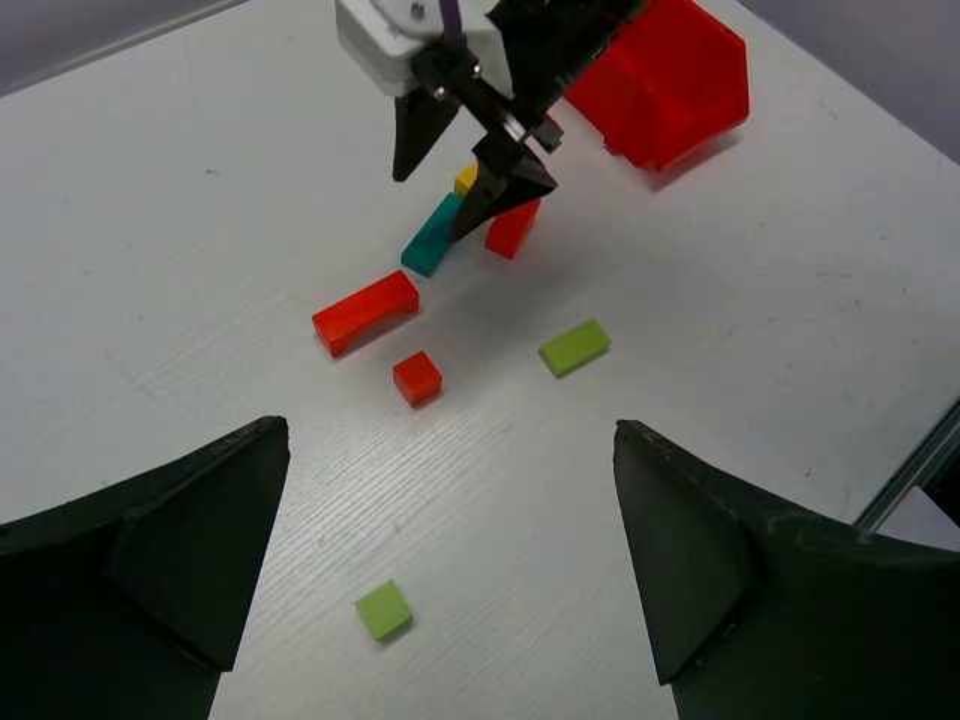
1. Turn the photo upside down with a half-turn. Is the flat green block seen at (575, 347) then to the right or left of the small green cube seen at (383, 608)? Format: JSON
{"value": "left"}
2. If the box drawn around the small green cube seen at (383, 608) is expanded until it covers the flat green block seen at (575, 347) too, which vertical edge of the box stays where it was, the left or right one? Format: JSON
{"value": "left"}
